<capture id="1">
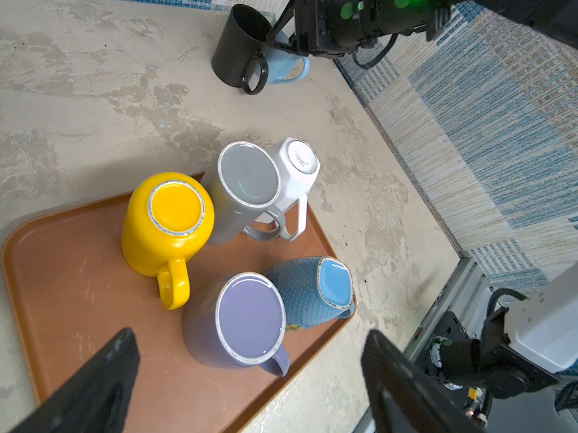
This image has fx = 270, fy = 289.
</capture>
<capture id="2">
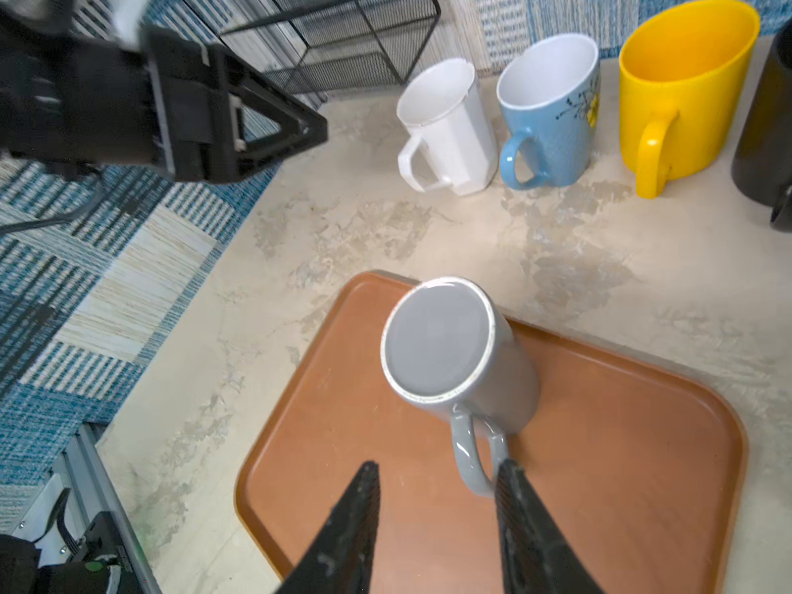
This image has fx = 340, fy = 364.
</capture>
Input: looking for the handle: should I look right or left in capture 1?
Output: left
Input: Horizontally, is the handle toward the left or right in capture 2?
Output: right
